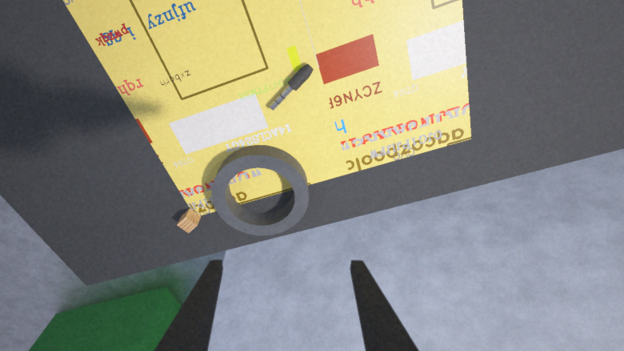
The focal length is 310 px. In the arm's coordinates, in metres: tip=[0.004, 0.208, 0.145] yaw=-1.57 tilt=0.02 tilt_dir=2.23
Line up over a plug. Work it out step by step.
Plug: at (293, 84)
Spot straight below the gripper: (289, 104)
Error right in the picture ≈ 0.003 m
Error up in the picture ≈ 0.023 m
Picture right, in the arm's axes = (cos(yaw), sin(yaw)) = (cos(-1.57), sin(-1.57)) = (0.001, -1.000)
Picture up, in the arm's axes = (-sin(yaw), cos(yaw)) = (1.000, 0.001)
Move = error right × picture right + error up × picture up = 0.003 × (0.001, -1.000) + 0.023 × (1.000, 0.001) = (0.023, -0.003) m
New position = tip + move = (0.004, 0.208) + (0.023, -0.003) = (0.027, 0.205) m
Distance to move = √(0.023² + (-0.003)²) = 0.023 m
Already lined up (within 0.02 m)? 0.023 ≥ 0.02, so no
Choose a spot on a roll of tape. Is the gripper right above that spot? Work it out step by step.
Roll of tape: at (259, 219)
Spot straight below the gripper: (289, 104)
Error right in the picture ≈ -0.035 m
Error up in the picture ≈ -0.135 m
Picture right, in the arm's axes = (cos(yaw), sin(yaw)) = (cos(-1.57), sin(-1.57)) = (0.001, -1.000)
Picture up, in the arm's axes = (-sin(yaw), cos(yaw)) = (1.000, 0.001)
Move = error right × picture right + error up × picture up = -0.035 × (0.001, -1.000) + (-0.135) × (1.000, 0.001) = (-0.135, 0.035) m
New position = tip + move = (0.004, 0.208) + (-0.135, 0.035) = (-0.131, 0.243) m
Distance to move = √((-0.135)² + 0.035²) = 0.139 m
Lined up (within 0.02 m)? 0.139 ≥ 0.02, so no
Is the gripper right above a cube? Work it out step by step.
Cube: at (189, 220)
Spot straight below the gripper: (289, 104)
Error right in the picture ≈ -0.118 m
Error up in the picture ≈ -0.135 m
Picture right, in the arm's axes = (cos(yaw), sin(yaw)) = (cos(-1.57), sin(-1.57)) = (0.001, -1.000)
Picture up, in the arm's axes = (-sin(yaw), cos(yaw)) = (1.000, 0.001)
Move = error right × picture right + error up × picture up = -0.118 × (0.001, -1.000) + (-0.135) × (1.000, 0.001) = (-0.135, 0.118) m
New position = tip + move = (0.004, 0.208) + (-0.135, 0.118) = (-0.131, 0.326) m
Distance to move = √((-0.135)² + 0.118²) = 0.179 m
Lined up (within 0.02 m)? 0.179 ≥ 0.02, so no
